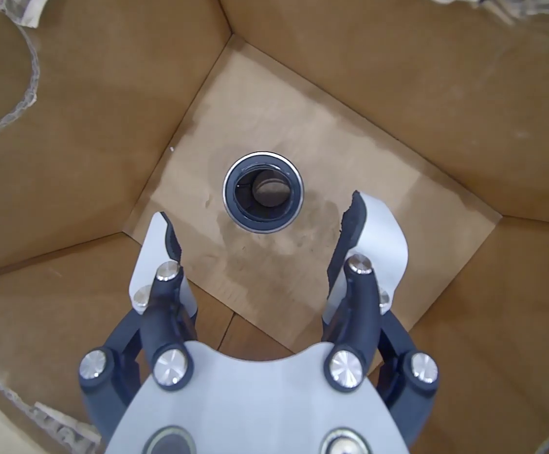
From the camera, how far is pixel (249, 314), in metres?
0.232 metres
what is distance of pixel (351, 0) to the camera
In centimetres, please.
8.7 centimetres
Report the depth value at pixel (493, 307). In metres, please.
0.162 metres
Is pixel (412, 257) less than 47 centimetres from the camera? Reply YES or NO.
YES
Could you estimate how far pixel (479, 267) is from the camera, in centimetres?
19.0 centimetres
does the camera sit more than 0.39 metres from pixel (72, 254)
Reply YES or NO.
NO
